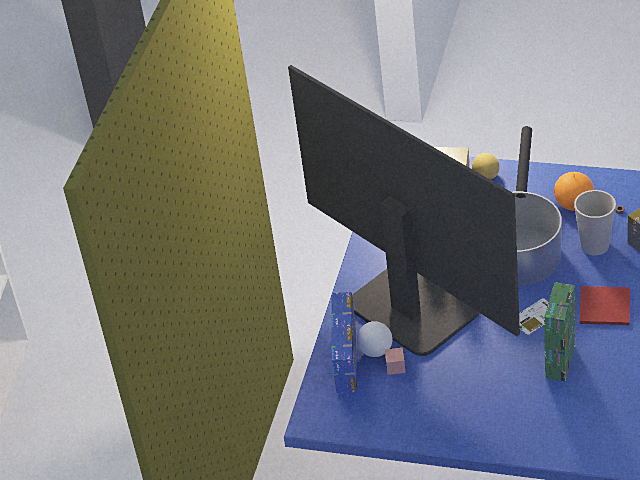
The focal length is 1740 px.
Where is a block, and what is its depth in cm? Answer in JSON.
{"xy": [395, 361], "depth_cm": 320.9}
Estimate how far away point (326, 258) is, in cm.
451.9
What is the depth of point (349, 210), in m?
3.318
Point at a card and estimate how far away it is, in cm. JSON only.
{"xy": [533, 316], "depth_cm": 330.1}
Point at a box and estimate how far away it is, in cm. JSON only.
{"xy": [559, 331], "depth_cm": 308.9}
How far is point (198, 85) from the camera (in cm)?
337.0
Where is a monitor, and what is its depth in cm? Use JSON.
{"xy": [410, 219], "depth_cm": 315.4}
